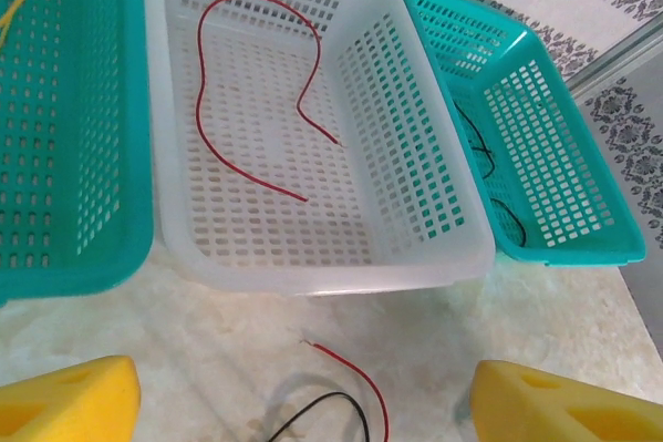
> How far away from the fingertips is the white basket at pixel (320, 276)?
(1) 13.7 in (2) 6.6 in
(2) 6.6 in
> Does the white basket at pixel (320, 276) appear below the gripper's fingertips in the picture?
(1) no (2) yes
(1) no
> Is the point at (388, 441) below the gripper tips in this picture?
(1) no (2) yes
(2) yes
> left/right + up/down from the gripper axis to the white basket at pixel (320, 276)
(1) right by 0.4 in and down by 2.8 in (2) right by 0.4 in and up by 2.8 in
(1) right by 0.4 in and down by 2.8 in
